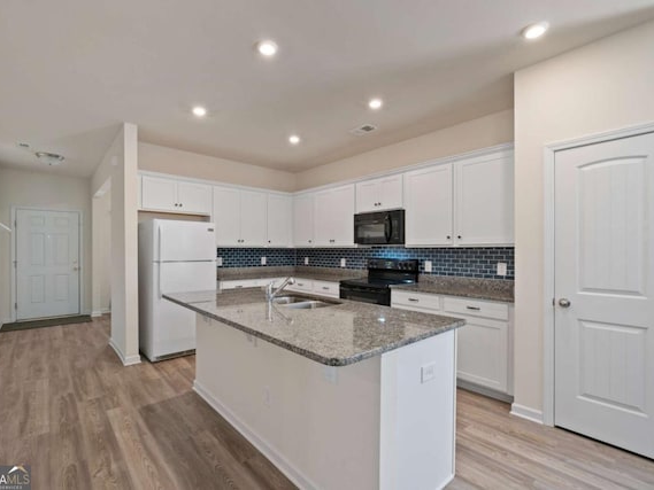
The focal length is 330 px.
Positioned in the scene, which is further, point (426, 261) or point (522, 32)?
point (426, 261)

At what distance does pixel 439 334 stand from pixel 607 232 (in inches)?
56.6

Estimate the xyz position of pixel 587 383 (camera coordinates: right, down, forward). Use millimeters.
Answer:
(1747, 930, 2221)

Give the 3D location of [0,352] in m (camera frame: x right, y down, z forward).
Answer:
(-3.95, 1.30, 3.97)

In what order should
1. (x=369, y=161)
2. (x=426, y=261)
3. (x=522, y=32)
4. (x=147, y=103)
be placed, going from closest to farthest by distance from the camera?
(x=522, y=32) → (x=147, y=103) → (x=426, y=261) → (x=369, y=161)

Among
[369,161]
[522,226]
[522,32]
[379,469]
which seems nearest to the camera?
[379,469]

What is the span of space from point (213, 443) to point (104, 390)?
4.88ft

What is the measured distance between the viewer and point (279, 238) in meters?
5.31

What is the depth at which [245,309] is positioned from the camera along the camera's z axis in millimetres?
2087

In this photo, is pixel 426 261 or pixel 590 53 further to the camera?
pixel 426 261

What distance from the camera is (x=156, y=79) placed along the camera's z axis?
2613 millimetres

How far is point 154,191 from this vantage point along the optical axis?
404cm

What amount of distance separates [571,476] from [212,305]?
233 cm

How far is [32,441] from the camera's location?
2.19 meters

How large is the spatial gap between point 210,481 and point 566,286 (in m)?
2.58

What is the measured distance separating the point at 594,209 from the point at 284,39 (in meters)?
2.32

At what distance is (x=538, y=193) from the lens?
2.45 metres

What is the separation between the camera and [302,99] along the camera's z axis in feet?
9.80

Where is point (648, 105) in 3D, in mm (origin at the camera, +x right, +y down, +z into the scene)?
(1951, -851, 2012)

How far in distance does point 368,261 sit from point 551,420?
2650mm

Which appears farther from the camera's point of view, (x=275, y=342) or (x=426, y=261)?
(x=426, y=261)

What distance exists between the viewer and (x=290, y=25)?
1994 mm

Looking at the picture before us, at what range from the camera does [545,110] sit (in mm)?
2422
